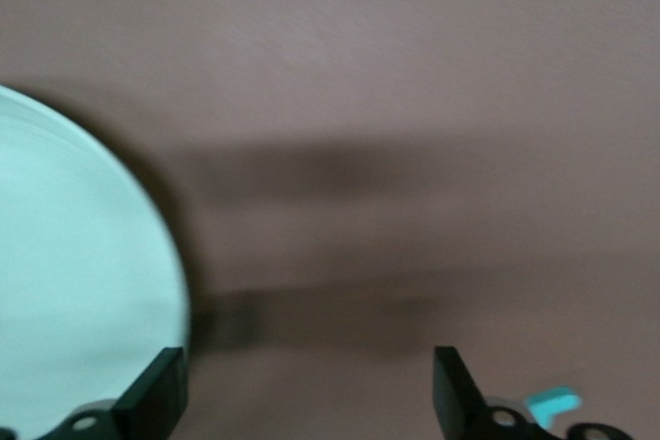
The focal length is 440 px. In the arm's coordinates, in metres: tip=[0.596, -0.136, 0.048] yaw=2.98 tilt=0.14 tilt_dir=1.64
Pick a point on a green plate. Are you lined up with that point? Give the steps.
Green plate: pixel (64, 289)
Spot straight below the gripper: (313, 288)
Offset right in the image ≈ -0.120 m
Offset up in the image ≈ 0.006 m
Image right, in the arm's axes = (cos(yaw), sin(yaw)) = (cos(2.98), sin(2.98)) = (-0.987, 0.161)
Image up, in the arm's axes = (-sin(yaw), cos(yaw)) = (-0.161, -0.987)
Move = offset right · image right + offset up · image up = -0.120 · (-0.987, 0.161) + 0.006 · (-0.161, -0.987) = (0.117, -0.025) m
Target = tip + move = (0.596, -0.136) + (0.117, -0.025) = (0.713, -0.161) m
Distance to move = √(0.117² + (-0.025)²) = 0.120 m
Lined up (within 0.02 m)? 0.120 ≥ 0.02, so no
